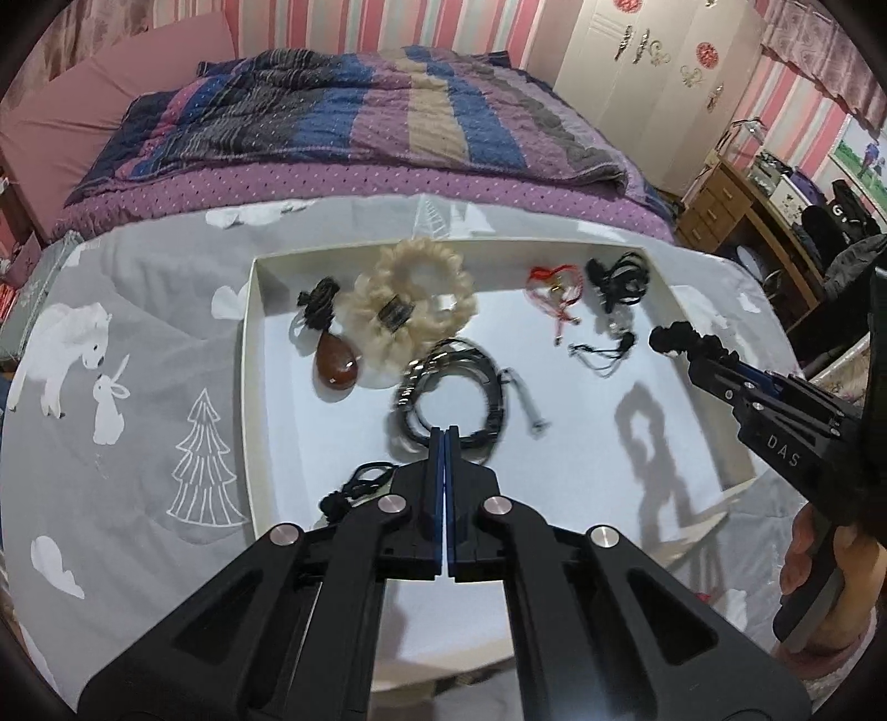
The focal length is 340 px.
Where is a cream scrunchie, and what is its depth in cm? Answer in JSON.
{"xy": [386, 351], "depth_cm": 19.5}
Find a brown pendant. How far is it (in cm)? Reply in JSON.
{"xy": [334, 359], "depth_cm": 18.7}
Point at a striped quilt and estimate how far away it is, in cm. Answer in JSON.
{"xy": [414, 106], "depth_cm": 93.8}
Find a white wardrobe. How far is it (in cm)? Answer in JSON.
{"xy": [654, 98], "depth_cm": 153.1}
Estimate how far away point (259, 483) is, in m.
0.136
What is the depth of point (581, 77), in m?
1.491
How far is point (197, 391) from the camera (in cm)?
16.7
